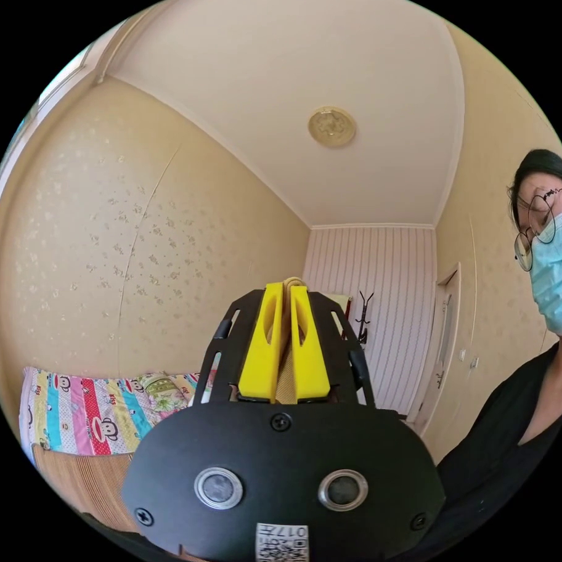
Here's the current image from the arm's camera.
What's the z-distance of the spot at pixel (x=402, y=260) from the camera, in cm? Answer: 213.0 cm
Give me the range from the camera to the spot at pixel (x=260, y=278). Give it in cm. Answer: 215.9 cm
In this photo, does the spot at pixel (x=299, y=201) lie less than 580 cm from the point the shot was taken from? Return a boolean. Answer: true
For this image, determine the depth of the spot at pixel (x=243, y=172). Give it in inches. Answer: 70.5 in
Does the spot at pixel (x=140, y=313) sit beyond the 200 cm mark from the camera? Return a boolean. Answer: false
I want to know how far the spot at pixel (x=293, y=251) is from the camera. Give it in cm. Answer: 270.2 cm
